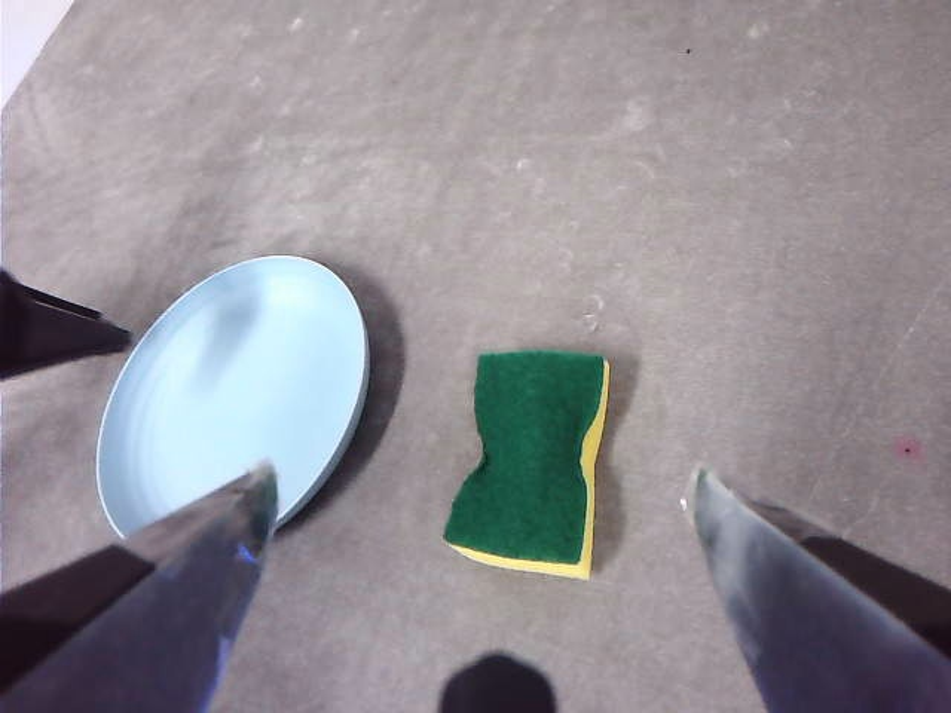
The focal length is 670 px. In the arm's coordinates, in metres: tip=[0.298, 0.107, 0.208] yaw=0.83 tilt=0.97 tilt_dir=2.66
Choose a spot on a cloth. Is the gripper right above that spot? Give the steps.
Cloth: at (528, 453)
Spot straight below the gripper: (642, 642)
Error right in the picture ≈ -0.038 m
Error up in the picture ≈ 0.078 m
Picture right, in the arm's axes = (cos(yaw), sin(yaw)) = (cos(0.83), sin(0.83)) = (0.675, 0.738)
Picture up, in the arm's axes = (-sin(yaw), cos(yaw)) = (-0.738, 0.675)
Move = error right × picture right + error up × picture up = -0.038 × (0.675, 0.738) + 0.078 × (-0.738, 0.675) = (-0.083, 0.025) m
New position = tip + move = (0.298, 0.107) + (-0.083, 0.025) = (0.215, 0.132) m
Distance to move = √((-0.083)² + 0.025²) = 0.087 m
Lined up (within 0.02 m)? 0.087 ≥ 0.02, so no
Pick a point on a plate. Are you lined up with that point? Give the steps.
Plate: at (239, 386)
Spot straight below the gripper: (642, 642)
Error right in the picture ≈ -0.245 m
Error up in the picture ≈ 0.167 m
Picture right, in the arm's axes = (cos(yaw), sin(yaw)) = (cos(0.83), sin(0.83)) = (0.675, 0.738)
Picture up, in the arm's axes = (-sin(yaw), cos(yaw)) = (-0.738, 0.675)
Move = error right × picture right + error up × picture up = -0.245 × (0.675, 0.738) + 0.167 × (-0.738, 0.675) = (-0.289, -0.068) m
New position = tip + move = (0.298, 0.107) + (-0.289, -0.068) = (0.009, 0.039) m
Distance to move = √((-0.289)² + (-0.068)²) = 0.297 m
Lined up (within 0.02 m)? 0.297 ≥ 0.02, so no
